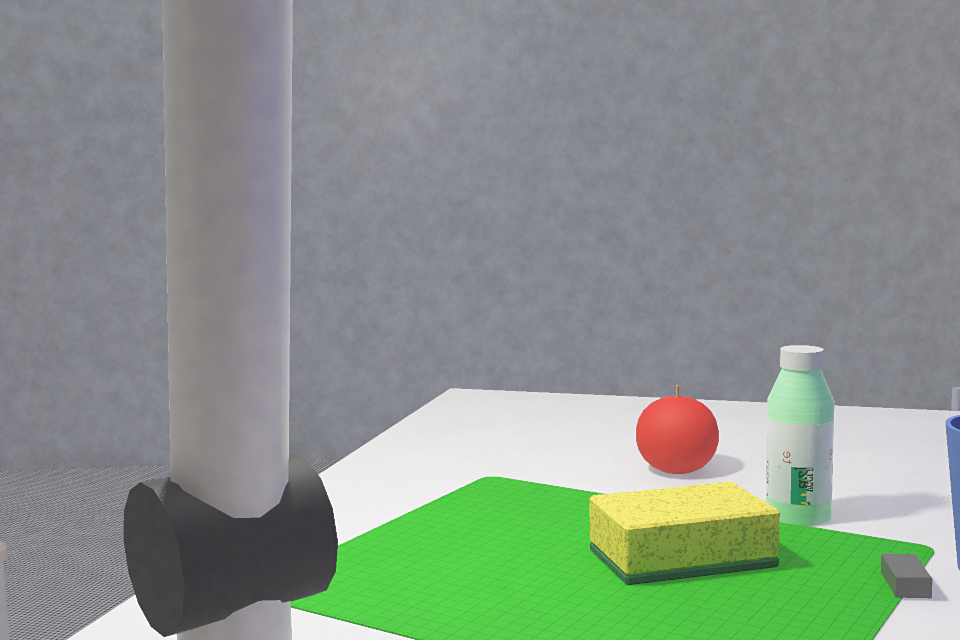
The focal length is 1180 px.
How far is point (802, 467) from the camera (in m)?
0.842
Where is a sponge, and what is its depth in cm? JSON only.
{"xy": [683, 532], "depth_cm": 74.6}
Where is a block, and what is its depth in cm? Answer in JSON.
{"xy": [906, 576], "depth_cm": 71.2}
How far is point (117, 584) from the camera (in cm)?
309.8
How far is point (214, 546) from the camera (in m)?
0.487
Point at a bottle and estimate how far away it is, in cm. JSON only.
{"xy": [800, 439], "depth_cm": 83.9}
